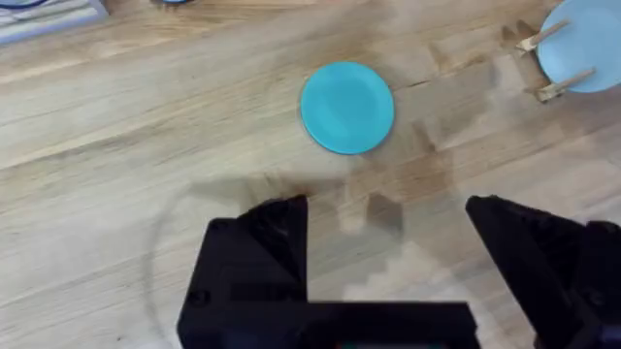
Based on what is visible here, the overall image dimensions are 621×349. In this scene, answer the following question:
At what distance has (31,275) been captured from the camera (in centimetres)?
37.1

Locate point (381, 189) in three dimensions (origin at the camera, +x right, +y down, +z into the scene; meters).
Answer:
(0.090, 0.014, 0.430)

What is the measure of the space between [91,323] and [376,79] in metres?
0.423

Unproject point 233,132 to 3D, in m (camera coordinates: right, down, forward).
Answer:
(-0.087, -0.054, 0.415)

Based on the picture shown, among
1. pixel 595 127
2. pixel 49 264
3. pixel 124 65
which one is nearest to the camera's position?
pixel 49 264

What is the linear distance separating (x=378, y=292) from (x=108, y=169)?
1.112ft

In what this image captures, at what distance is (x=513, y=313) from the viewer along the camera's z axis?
435 millimetres

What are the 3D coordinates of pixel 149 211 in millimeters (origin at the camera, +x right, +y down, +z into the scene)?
(-176, 38, 393)

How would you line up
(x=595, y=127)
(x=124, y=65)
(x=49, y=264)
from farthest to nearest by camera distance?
(x=595, y=127) → (x=124, y=65) → (x=49, y=264)

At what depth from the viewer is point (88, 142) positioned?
0.393 meters

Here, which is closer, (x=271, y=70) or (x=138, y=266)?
(x=138, y=266)

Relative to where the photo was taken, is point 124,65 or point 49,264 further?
point 124,65

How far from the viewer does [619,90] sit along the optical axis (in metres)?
0.489

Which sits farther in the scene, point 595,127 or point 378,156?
point 595,127

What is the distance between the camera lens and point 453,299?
0.428 m

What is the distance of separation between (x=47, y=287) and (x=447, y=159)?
0.478 metres

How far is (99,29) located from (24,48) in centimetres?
8.2

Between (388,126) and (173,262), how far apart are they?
29.6 cm

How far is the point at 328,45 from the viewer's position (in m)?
0.442

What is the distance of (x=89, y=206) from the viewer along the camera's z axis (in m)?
0.386

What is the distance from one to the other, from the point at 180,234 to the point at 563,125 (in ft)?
1.663

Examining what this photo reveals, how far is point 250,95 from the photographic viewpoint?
16.64 inches

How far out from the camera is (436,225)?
0.434 metres
